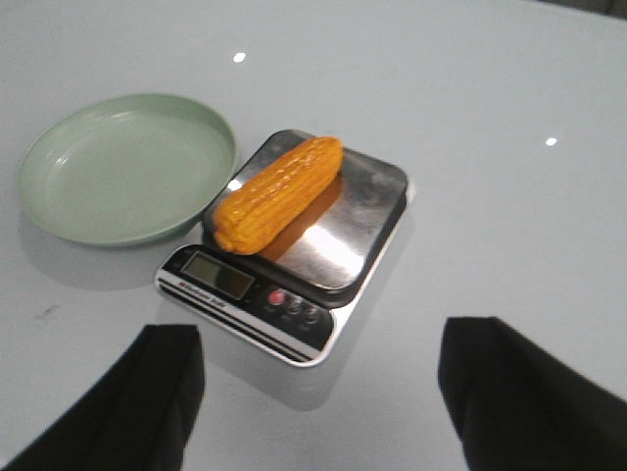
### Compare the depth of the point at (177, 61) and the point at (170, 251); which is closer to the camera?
the point at (170, 251)

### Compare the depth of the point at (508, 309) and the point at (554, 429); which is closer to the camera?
the point at (554, 429)

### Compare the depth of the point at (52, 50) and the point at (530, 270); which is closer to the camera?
the point at (530, 270)

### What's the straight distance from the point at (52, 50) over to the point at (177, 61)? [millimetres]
about 164mm

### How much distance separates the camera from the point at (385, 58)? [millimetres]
about 595mm

